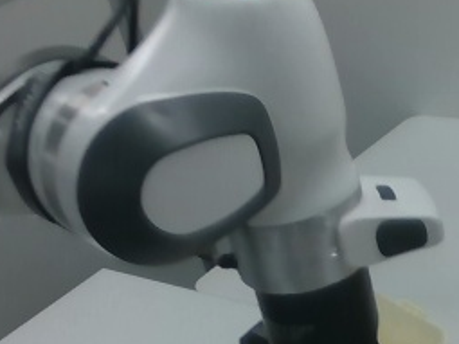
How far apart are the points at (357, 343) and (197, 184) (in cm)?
17.3
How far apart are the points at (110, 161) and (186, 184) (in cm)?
4.0
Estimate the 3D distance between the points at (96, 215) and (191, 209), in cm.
4.8
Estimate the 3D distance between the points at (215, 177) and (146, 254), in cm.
5.5
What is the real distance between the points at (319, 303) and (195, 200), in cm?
12.8
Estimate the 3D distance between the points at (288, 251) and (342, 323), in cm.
6.5
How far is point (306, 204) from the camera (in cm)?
63.0
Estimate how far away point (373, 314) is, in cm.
70.2
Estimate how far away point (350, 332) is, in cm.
68.7
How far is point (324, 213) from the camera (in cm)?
63.6
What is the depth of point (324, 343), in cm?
68.4
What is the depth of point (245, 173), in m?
0.58
